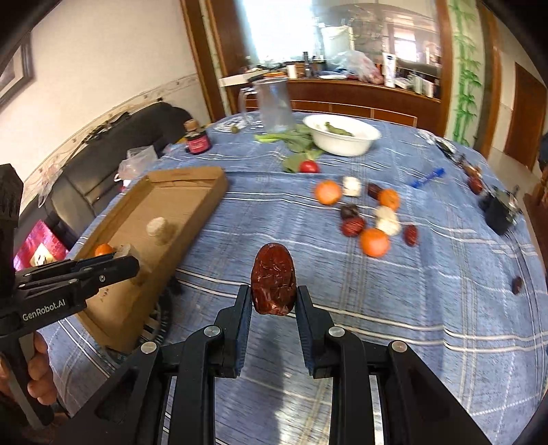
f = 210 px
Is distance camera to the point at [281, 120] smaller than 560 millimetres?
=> Yes
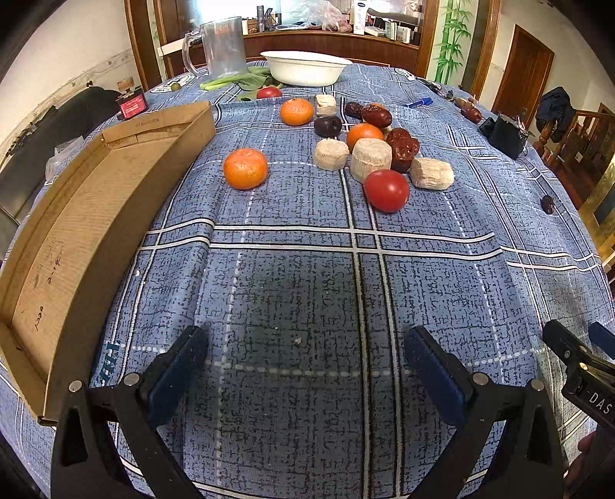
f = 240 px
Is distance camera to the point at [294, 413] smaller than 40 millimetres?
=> No
